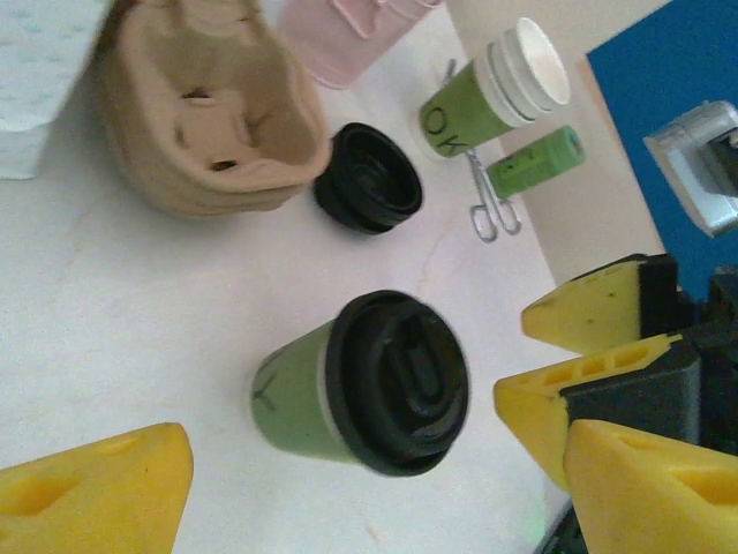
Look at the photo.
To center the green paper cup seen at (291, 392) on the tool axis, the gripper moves 4.2 centimeters to the left and 7.9 centimeters down.
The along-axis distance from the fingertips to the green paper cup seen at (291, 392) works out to 10.9 centimeters.
